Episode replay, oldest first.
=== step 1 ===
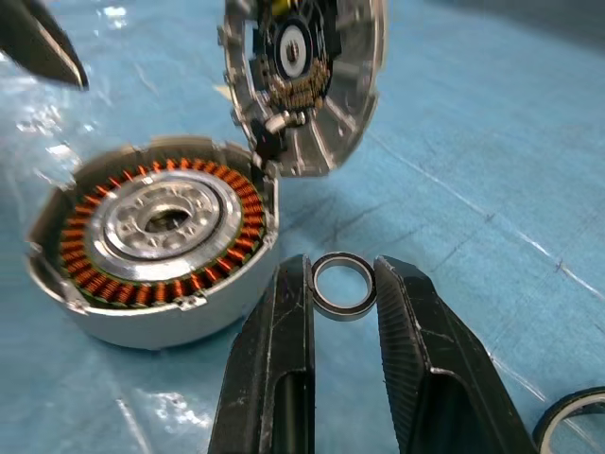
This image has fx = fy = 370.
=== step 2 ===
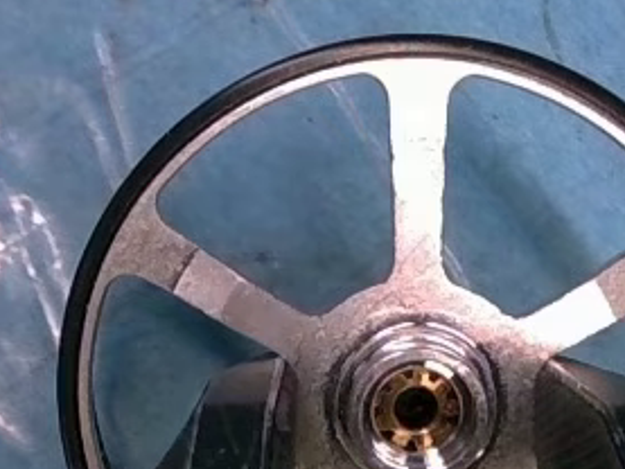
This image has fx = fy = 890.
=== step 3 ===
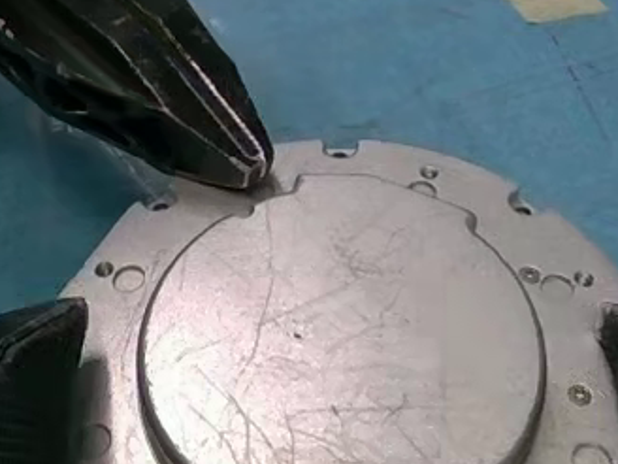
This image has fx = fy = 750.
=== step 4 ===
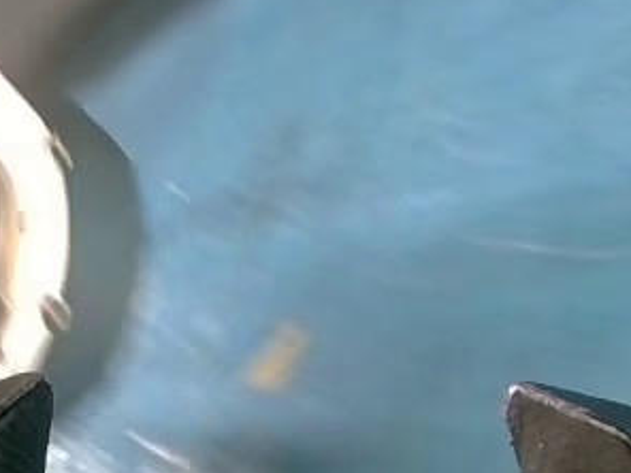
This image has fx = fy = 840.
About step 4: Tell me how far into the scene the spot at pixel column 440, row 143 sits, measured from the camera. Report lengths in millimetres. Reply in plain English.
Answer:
Maybe 290 millimeters.
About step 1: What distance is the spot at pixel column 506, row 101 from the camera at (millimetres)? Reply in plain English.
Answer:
Somewhere near 261 millimeters.
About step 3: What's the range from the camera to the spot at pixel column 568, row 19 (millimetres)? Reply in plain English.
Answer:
211 millimeters from the camera.
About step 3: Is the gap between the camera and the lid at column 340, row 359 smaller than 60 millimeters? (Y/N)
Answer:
N
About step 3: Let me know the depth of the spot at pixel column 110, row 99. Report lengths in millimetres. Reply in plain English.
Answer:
Looks like 120 millimeters.
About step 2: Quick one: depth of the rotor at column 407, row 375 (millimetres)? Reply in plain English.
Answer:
Estimated at 95 millimeters.
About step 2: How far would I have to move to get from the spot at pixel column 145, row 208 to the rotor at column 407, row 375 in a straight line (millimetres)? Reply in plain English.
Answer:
They're about 34 millimeters apart.
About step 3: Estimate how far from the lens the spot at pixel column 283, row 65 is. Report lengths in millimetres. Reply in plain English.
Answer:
About 200 millimeters.
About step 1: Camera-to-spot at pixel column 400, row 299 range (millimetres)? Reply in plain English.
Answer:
That's 76 millimeters.
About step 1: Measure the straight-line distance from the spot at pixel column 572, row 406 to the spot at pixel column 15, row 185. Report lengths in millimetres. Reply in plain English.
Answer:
I'd say 269 millimeters.
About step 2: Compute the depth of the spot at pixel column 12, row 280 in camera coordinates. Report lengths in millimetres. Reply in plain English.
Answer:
It's roughly 121 millimeters from the lens.
